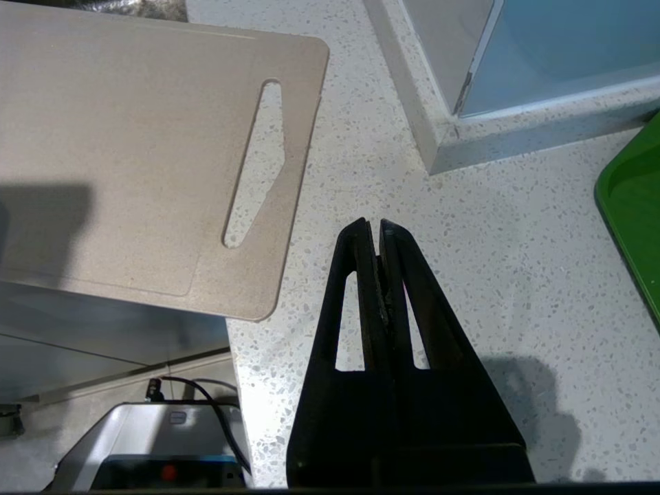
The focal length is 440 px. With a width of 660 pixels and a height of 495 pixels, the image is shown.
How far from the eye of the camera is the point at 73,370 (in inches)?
35.85

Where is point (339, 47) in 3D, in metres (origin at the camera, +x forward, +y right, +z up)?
(0.391, 0.009, 0.178)

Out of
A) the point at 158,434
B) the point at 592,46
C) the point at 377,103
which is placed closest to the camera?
the point at 592,46

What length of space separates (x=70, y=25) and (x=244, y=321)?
0.33 metres

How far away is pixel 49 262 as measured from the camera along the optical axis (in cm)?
32.5

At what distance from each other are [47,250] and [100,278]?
49 millimetres

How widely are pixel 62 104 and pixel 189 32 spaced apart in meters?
0.13

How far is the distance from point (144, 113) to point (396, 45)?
0.21 meters

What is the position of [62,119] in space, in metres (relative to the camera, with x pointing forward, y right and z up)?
(0.369, -0.226, 0.107)

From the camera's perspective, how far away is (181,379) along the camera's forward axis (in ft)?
3.44

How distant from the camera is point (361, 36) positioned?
394 mm

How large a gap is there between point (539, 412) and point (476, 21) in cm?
24.2

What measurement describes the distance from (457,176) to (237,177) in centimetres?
17.4

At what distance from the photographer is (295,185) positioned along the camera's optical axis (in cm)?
34.6

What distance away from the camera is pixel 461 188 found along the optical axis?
34.2cm

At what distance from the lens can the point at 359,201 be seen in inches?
13.39

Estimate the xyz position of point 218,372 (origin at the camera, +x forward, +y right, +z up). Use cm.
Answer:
(106.1, -27.0, -30.4)

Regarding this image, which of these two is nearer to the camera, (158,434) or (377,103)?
(377,103)

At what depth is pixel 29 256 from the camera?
0.33 metres

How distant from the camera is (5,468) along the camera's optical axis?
107.0 centimetres

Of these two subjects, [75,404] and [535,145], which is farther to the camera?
[75,404]

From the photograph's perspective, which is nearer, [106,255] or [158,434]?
[106,255]

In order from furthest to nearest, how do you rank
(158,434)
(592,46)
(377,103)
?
1. (158,434)
2. (377,103)
3. (592,46)
